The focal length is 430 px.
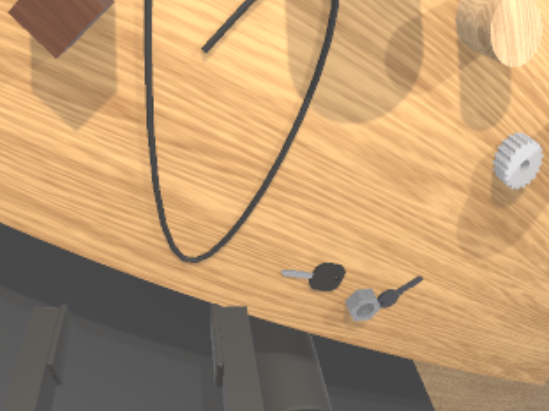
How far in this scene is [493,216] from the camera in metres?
0.349

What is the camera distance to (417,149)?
29.5 centimetres

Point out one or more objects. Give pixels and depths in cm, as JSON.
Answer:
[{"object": "gear", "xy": [518, 161], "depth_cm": 30.0}, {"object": "cube", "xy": [60, 6], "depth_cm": 16.9}, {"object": "key", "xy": [322, 276], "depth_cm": 33.9}, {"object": "cylinder", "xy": [500, 23], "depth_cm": 21.6}, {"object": "nut", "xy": [360, 298], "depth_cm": 35.1}]

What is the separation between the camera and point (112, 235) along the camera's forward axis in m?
0.286

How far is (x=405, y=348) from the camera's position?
0.428m

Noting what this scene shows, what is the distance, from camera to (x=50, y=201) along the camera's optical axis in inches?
10.34

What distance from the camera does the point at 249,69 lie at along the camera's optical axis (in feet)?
0.795

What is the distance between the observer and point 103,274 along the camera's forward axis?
0.591m

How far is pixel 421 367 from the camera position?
1993mm

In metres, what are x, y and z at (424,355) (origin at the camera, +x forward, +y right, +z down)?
(0.446, 0.173, 0.167)
